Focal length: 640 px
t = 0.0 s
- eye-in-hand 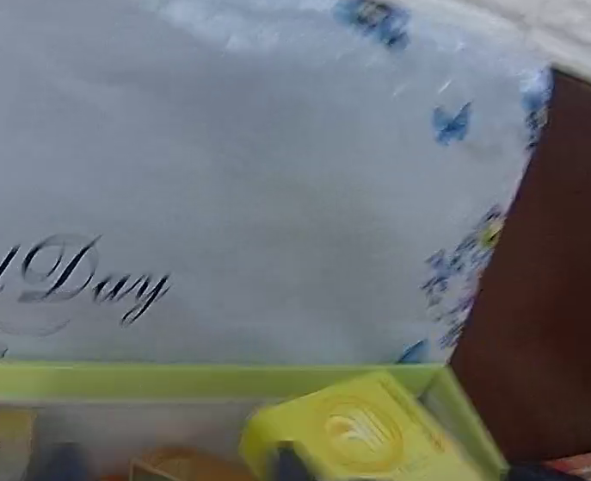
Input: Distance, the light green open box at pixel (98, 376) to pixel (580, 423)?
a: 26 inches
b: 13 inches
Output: b
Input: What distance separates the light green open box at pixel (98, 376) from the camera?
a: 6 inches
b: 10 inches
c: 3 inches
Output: b
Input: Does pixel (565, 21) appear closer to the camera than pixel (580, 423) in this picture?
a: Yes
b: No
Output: a
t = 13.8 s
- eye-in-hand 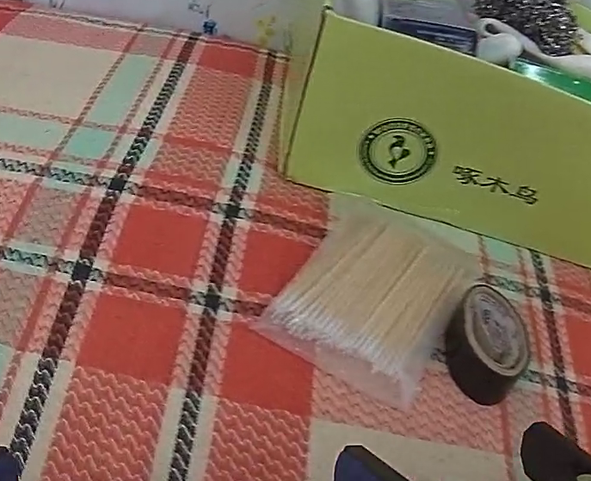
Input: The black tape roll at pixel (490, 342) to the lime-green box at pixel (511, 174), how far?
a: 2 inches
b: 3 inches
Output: b
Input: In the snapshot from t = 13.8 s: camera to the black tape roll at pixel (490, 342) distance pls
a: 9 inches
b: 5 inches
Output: a
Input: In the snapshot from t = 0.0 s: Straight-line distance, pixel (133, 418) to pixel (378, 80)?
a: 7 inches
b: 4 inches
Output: a
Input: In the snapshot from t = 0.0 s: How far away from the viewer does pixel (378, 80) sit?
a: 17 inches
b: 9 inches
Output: b
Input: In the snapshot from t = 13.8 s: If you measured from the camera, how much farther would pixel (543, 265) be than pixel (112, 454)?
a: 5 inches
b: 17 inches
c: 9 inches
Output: a
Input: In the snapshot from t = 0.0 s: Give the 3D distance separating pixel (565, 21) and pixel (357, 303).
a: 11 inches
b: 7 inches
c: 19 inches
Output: b
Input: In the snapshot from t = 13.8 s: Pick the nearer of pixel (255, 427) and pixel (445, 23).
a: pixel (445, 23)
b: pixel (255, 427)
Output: b
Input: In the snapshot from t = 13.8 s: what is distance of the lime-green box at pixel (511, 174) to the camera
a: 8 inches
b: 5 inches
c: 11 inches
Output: c
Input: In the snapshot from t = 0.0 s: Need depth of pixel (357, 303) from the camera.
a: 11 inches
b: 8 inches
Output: a
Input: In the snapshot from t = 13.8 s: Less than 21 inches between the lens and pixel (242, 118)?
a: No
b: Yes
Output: b
